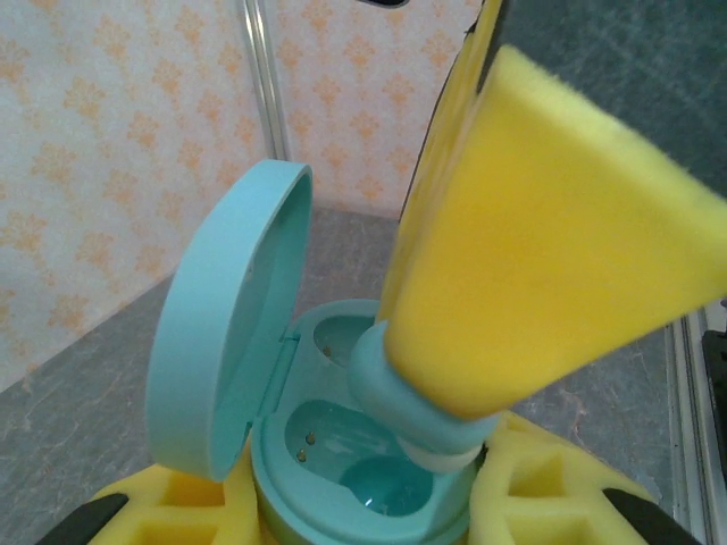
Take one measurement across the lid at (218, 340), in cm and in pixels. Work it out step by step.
Actual size ≈ 4.9 cm
Opposite edges: (179, 468), (274, 161)
Apparent size = √((274 − 179)² + (468 − 161)²) = 321 px
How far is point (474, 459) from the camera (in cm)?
7.2
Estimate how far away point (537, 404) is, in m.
0.457
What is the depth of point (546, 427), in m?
0.434
